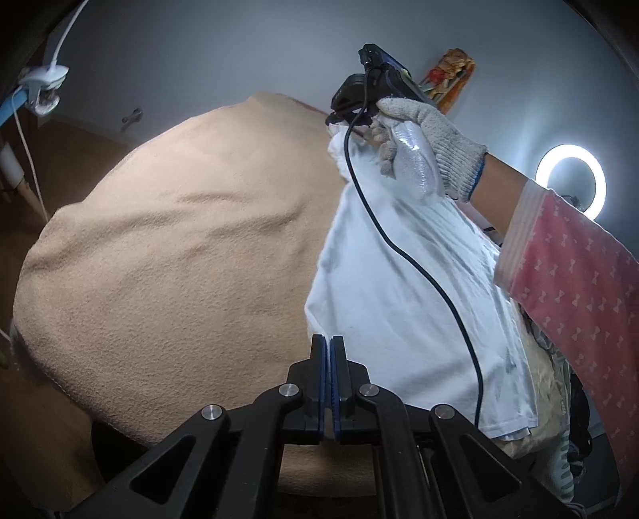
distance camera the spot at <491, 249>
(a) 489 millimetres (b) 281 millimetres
(a)
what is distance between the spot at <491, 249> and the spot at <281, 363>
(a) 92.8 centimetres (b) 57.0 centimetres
(b)
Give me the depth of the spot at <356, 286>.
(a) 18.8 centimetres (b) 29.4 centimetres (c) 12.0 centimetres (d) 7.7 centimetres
(a)
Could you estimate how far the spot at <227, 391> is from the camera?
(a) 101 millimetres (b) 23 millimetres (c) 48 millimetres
(a)
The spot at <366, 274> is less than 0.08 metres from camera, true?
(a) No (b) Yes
(a)
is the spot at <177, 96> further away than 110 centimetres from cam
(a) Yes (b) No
(b)
